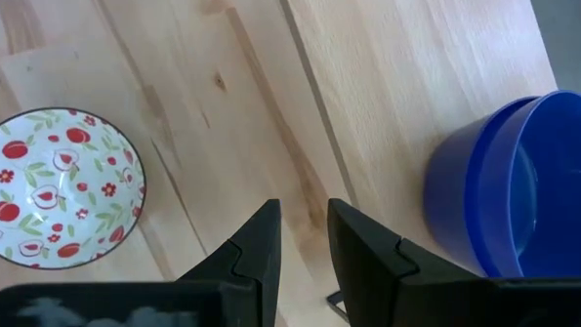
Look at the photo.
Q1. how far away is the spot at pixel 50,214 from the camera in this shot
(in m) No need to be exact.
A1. 0.26 meters

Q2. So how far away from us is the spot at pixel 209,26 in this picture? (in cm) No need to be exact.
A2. 32 centimeters

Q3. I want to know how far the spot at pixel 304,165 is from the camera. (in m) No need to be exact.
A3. 0.35 meters

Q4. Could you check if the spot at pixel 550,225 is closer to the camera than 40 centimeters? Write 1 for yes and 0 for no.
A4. 1

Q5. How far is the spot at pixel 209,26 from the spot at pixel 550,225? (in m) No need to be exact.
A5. 0.33 meters

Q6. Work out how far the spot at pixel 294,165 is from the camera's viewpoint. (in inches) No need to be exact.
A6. 13 inches

